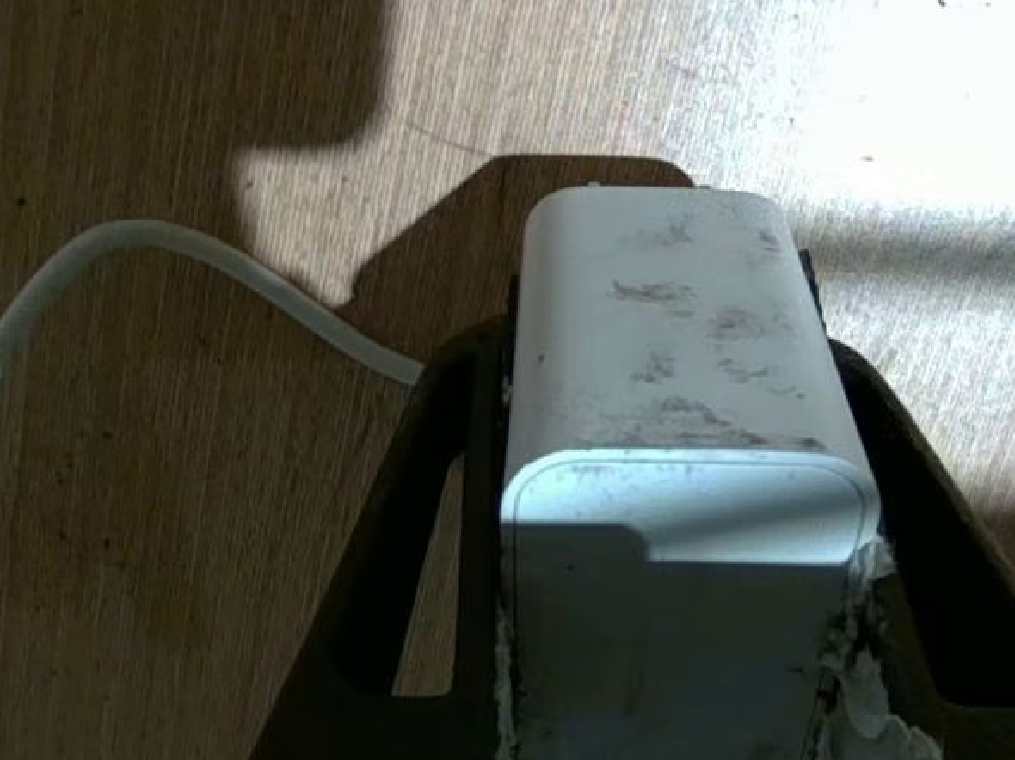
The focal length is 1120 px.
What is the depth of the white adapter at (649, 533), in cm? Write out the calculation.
Real size ≈ 3.0 cm
Endpoints: (501, 535), (880, 531)
Size in pixels = √((880 - 501)² + (535 - 531)²) = 379 px
Distance from the camera = focal length × real size / size in pixels = 1120 × 3.0 / 379 = 8.9 cm
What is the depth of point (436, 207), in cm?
13.7
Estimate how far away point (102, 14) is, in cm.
13.1
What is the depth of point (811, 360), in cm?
9.7
